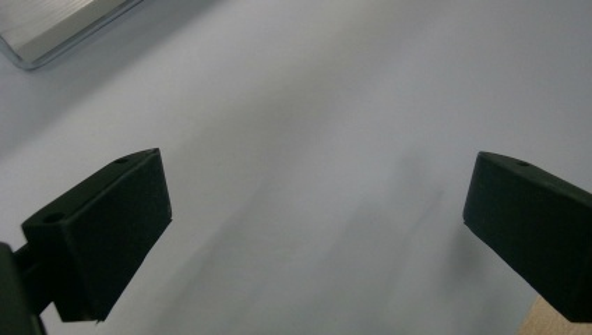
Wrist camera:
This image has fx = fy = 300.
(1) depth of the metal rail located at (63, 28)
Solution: Roughly 16.7 centimeters
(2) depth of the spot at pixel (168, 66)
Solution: Roughly 16.6 centimeters
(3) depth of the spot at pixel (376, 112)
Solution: Roughly 14.4 centimeters
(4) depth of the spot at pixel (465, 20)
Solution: Roughly 16.7 centimeters
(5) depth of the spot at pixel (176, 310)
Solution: Roughly 11.0 centimeters
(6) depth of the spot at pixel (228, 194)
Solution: Roughly 13.0 centimeters
